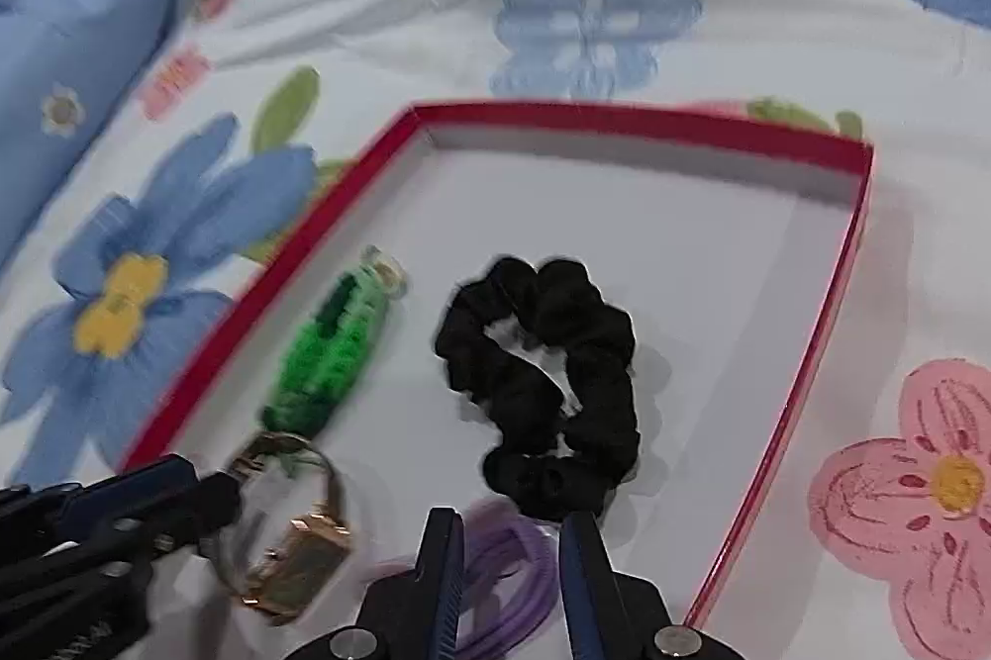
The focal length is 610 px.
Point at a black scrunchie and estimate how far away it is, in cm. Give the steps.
Pixel: (554, 301)
Endpoints: (485, 410), (633, 353)
Size in pixels = sqrt((633 - 485)**2 + (410 - 353)**2) = 159 px
Actual size ~ 4.4 cm
Distance = focal length * actual size / size in pixels = 610 * 4.4 / 159 = 16.9 cm
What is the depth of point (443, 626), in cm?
8.6
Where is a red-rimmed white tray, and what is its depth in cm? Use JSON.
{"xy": [720, 229], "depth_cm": 19.2}
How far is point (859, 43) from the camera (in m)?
0.19
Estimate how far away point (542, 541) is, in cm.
15.2
